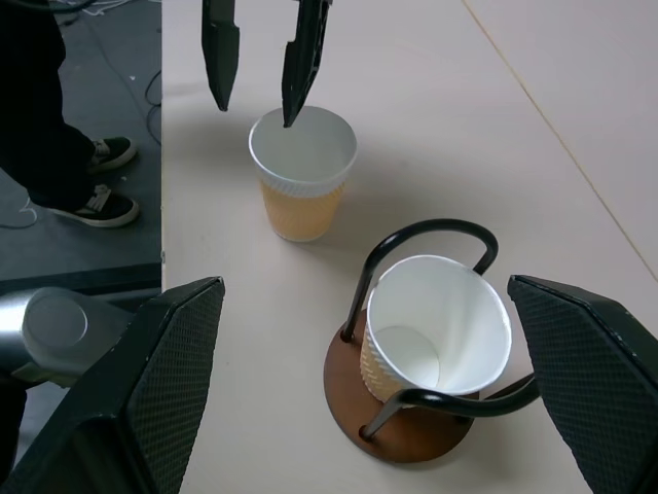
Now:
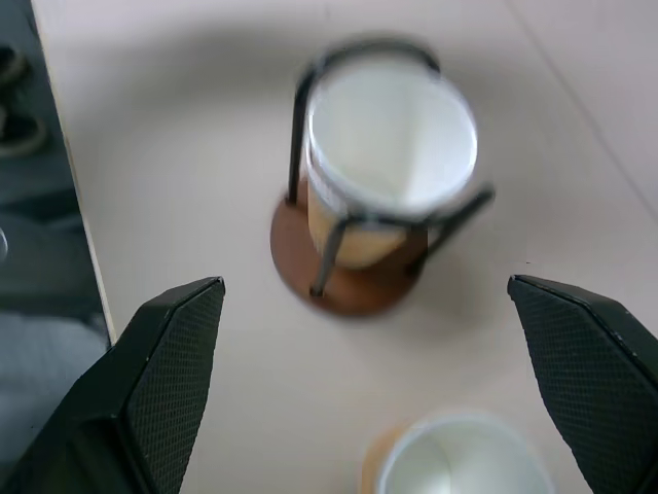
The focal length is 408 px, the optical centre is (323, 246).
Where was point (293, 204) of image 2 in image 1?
[348, 338]
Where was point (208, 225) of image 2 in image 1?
[268, 348]
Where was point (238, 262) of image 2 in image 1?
[290, 389]
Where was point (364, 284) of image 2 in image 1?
[411, 432]
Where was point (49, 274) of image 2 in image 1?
hidden
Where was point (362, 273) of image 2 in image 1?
[410, 419]
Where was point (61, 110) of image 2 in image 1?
[161, 225]
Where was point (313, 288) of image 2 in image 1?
[362, 431]
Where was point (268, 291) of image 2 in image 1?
[315, 424]
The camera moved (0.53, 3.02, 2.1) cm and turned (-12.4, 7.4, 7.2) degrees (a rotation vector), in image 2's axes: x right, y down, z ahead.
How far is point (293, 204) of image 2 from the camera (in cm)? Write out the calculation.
Match in image 1: (348, 338)
Lens distortion: small
Corrected for the turn = (348, 338) rotated by (12.4, -7.4, -7.2) degrees = (301, 248)
Parallax in y = 248 − 204 = 44 px
Pixels from centre = 248 − 246 = 2 px
Depth = (focal length × move down − pixels from centre × move ahead) ÷ parallax = (408 × 3.02 − 2 × 2.1) ÷ 44 = (1232.16 − 4.2) ÷ 44 = 1227.96 ÷ 44 = 27.9 cm
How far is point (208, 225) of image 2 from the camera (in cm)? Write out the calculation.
Match in image 1: (268, 348)
Lens distortion: small
Corrected for the turn = (268, 348) rotated by (12.4, -7.4, -7.2) degrees = (223, 268)
Parallax in y = 268 − 225 = 43 px
Pixels from centre = 268 − 246 = 22 px
Depth = (focal length × move down − pixels from centre × move ahead) ÷ parallax = (408 × 3.02 − 22 × 2.1) ÷ 43 = (1232.16 − 46.2) ÷ 43 = 1185.96 ÷ 43 = 27.6 cm
